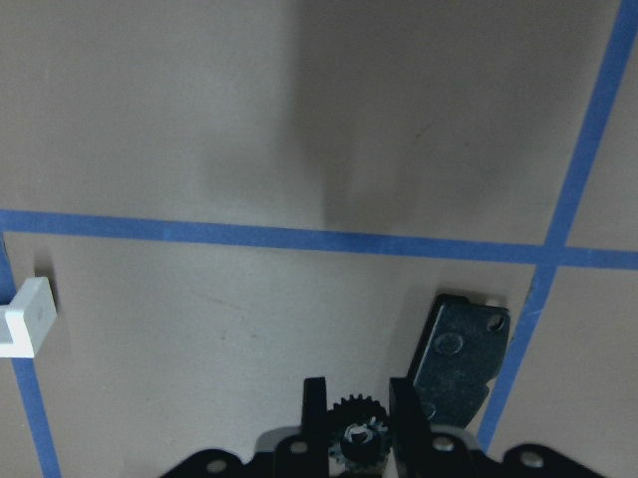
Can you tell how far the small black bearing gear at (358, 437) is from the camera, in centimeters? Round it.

The camera is 16 centimeters from the small black bearing gear at (358, 437).

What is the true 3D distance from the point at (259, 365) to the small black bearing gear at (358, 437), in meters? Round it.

I get 0.09 meters.

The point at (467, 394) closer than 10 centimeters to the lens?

No

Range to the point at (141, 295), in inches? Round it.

The depth is 8 inches.

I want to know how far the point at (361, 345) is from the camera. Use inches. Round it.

Somewhere near 9 inches.

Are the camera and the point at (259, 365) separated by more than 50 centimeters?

No

